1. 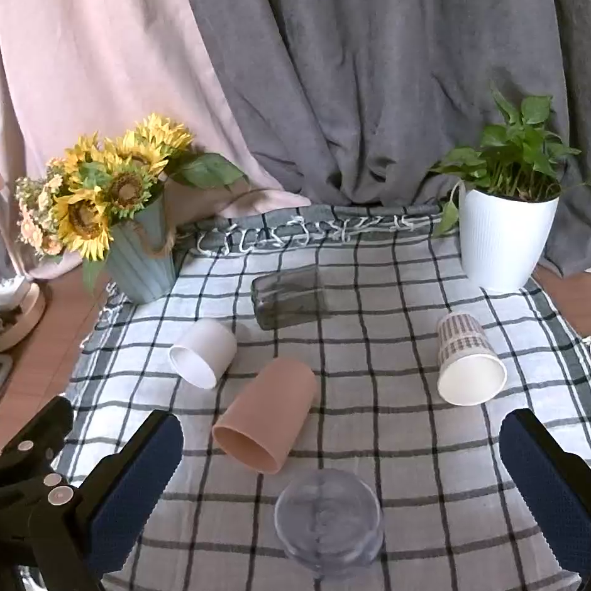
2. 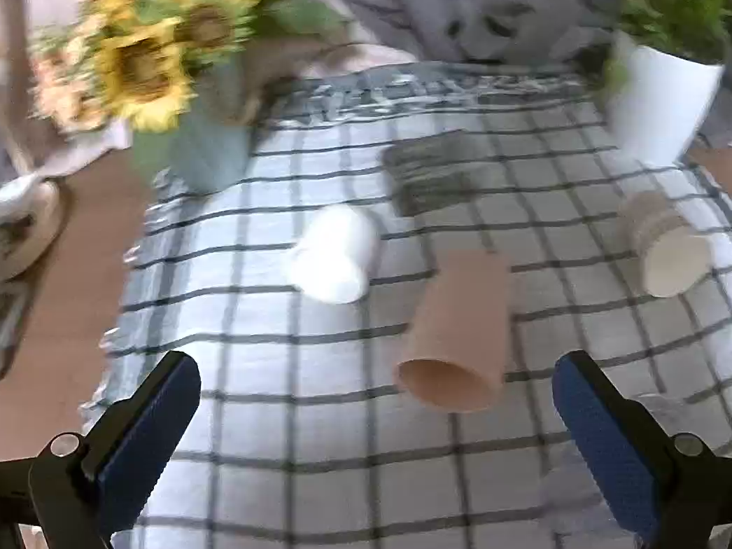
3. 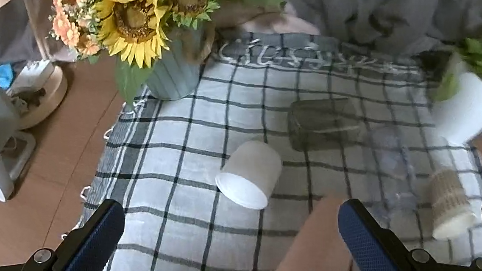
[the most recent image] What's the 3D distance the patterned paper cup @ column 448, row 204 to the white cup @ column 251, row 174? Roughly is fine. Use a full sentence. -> The distance separating the patterned paper cup @ column 448, row 204 and the white cup @ column 251, row 174 is roughly 28 cm.
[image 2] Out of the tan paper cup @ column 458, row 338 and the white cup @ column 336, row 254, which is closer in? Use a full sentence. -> For the tan paper cup @ column 458, row 338 versus the white cup @ column 336, row 254, closer to the camera is the tan paper cup.
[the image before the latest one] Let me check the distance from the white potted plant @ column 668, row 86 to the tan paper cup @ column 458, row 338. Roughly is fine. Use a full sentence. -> In the real scene, the white potted plant @ column 668, row 86 and the tan paper cup @ column 458, row 338 are separated by 37 cm, point to point.
